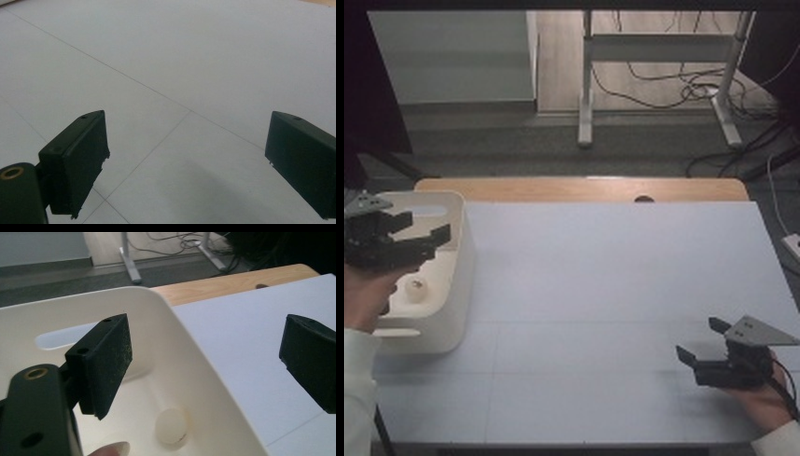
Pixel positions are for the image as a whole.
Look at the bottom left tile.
the ball @ (171, 425) width across	3.9 centimetres
the ball @ (171, 425) depth value	24.3 centimetres
